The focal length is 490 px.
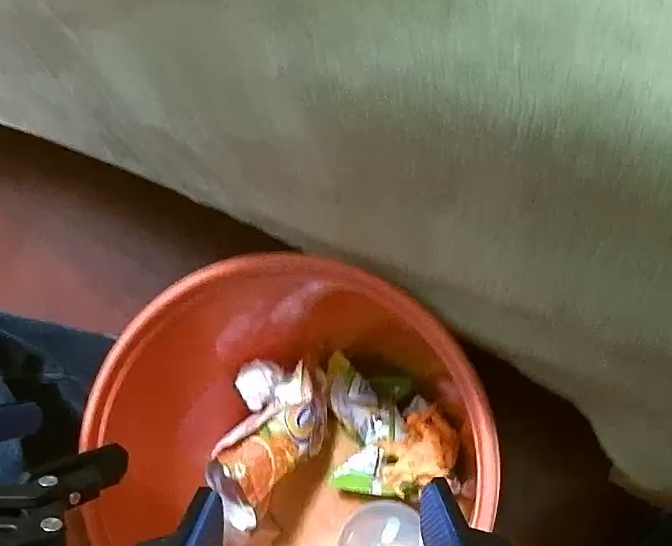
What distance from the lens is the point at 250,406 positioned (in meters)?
0.351

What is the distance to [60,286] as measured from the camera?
674 mm

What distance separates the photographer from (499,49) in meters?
0.087

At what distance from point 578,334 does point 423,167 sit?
0.078 m

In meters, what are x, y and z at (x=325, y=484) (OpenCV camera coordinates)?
(-0.007, 0.156, 0.340)

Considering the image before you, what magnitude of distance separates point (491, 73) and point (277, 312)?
0.249 metres

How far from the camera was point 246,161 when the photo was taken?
21.3 centimetres

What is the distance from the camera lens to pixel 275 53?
0.433ft

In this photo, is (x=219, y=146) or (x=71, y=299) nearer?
(x=219, y=146)

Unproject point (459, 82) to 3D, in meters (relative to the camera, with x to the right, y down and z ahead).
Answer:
(0.027, -0.043, 0.101)

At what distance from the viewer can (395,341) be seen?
326 millimetres

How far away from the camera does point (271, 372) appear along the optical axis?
13.93 inches

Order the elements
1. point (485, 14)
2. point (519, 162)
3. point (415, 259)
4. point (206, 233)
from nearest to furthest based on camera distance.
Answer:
point (485, 14)
point (519, 162)
point (415, 259)
point (206, 233)

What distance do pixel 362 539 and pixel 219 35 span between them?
0.310 m

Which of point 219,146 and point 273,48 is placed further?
point 219,146

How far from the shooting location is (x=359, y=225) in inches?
8.00

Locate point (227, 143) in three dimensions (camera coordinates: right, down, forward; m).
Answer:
(-0.046, -0.057, 0.206)

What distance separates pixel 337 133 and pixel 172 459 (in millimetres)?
274

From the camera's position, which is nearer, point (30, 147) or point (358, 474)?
point (358, 474)

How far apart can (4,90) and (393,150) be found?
36.2cm

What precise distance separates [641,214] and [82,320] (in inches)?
27.04

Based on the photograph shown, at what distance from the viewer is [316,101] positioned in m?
0.141

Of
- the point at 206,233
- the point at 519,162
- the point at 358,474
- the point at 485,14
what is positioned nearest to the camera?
the point at 485,14
